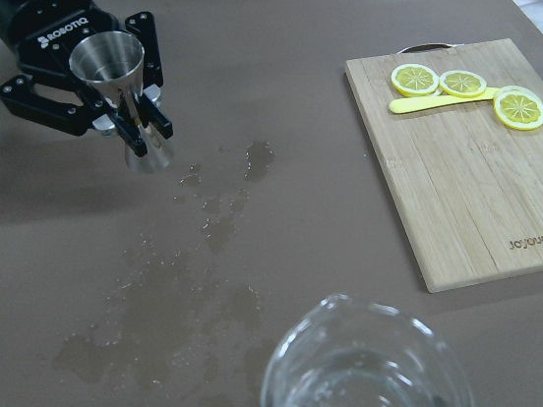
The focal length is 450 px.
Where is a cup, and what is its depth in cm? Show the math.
Location: (355, 352)
Edge pixels: (275, 350), (450, 350)
Size in pixels = 450 - 275 = 175 px
Actual size: about 14.7 cm
Depth = focal length * actual size / size in pixels = 450 * 14.7 / 175 = 37.8 cm
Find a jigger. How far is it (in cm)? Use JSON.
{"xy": [108, 58], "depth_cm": 31.9}
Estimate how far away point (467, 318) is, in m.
0.404
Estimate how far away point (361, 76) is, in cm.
58.5
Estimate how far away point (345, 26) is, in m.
0.688
